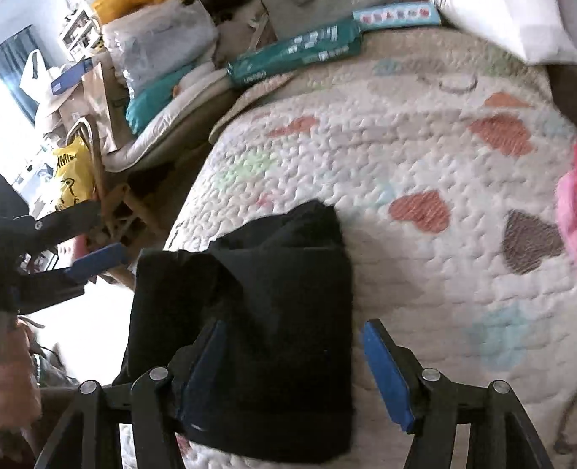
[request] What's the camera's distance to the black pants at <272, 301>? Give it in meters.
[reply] 0.168
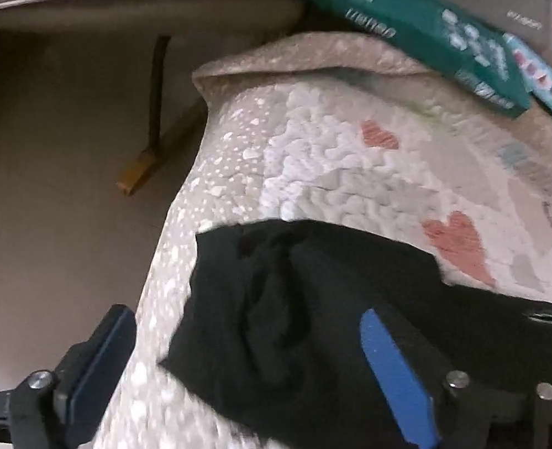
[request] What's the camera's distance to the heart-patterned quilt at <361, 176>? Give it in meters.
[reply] 0.269
